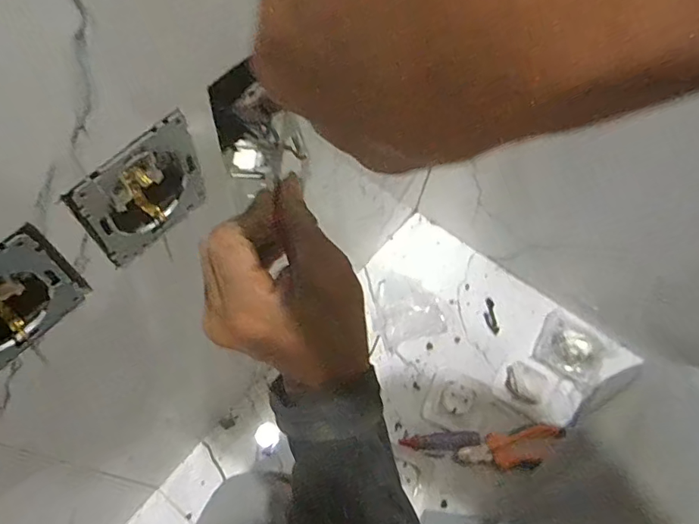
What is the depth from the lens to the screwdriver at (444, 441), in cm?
67.1
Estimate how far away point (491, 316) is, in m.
0.757
